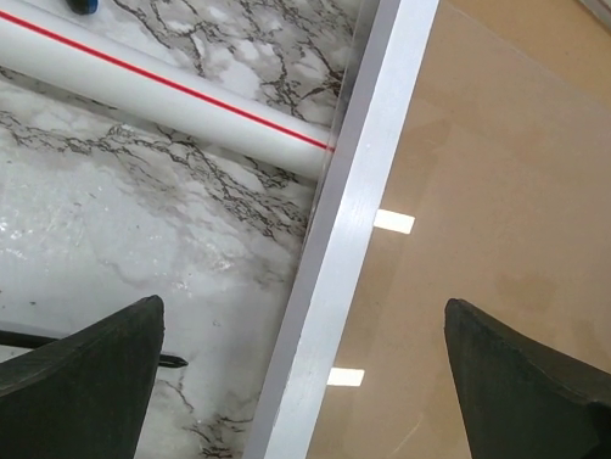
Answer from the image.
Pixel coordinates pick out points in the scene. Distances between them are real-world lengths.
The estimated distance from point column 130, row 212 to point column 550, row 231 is 25.1 cm.
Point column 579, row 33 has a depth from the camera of 30.4 cm.
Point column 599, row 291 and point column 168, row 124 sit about 30.9 cm from each other.
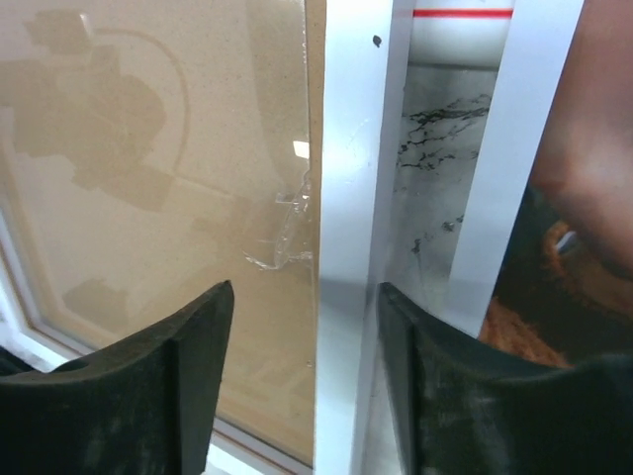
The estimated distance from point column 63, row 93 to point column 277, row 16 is 16.2 cm.
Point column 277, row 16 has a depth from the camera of 13.7 cm.
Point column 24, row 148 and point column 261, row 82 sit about 22.3 cm from each other.
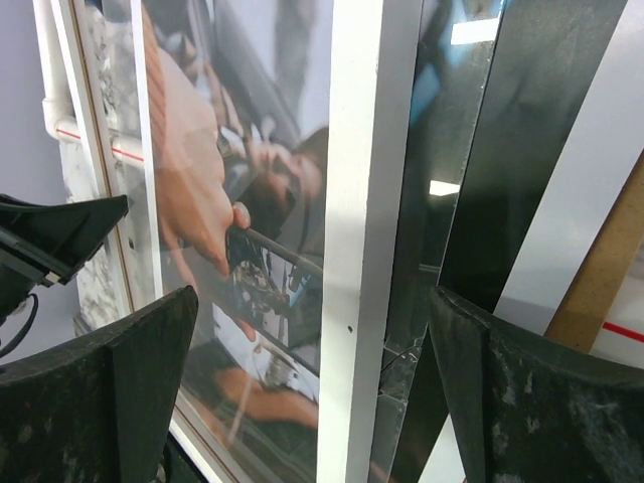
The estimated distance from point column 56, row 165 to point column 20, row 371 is 69.4 cm.
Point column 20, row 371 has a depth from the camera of 7.5 cm.
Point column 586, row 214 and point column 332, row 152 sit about 8.6 cm from each other.
